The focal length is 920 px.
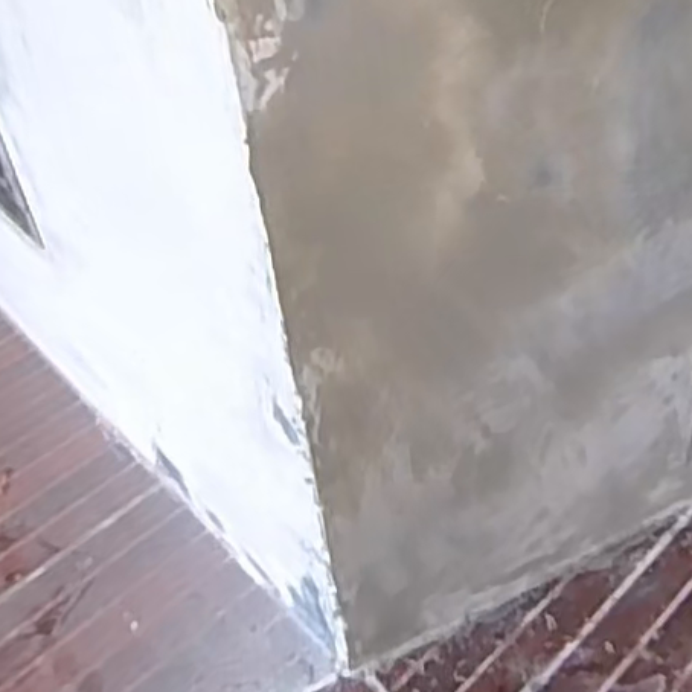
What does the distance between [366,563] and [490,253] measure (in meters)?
0.29

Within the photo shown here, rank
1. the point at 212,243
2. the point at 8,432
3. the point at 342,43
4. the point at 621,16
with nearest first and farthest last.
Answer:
the point at 342,43, the point at 621,16, the point at 212,243, the point at 8,432

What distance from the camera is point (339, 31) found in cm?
41.8

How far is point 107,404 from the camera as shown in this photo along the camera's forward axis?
1019mm

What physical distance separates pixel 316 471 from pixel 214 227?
7.45 inches

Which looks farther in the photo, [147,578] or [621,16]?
[147,578]

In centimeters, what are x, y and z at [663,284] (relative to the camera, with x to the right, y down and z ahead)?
(23.4, -4.6, 66.0)

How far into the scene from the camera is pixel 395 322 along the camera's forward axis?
22.15 inches

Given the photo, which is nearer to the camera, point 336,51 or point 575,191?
point 336,51

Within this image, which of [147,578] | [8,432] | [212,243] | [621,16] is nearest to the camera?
[621,16]

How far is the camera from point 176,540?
0.95m

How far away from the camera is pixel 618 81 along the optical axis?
1.664ft

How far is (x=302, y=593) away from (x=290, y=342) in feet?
1.11

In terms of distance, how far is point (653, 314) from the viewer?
68.4 cm

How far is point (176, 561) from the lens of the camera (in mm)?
930

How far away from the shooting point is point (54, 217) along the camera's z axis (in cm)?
80.6

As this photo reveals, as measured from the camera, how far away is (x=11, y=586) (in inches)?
36.97

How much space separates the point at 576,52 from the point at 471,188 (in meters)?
0.10

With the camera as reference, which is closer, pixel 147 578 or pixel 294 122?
pixel 294 122

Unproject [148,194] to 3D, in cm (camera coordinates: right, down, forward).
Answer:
(-12.7, -9.9, 59.3)

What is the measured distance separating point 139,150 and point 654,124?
1.049 feet

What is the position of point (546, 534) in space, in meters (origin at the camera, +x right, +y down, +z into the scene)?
(0.177, 0.162, 0.824)

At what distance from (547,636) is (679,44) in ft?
1.74
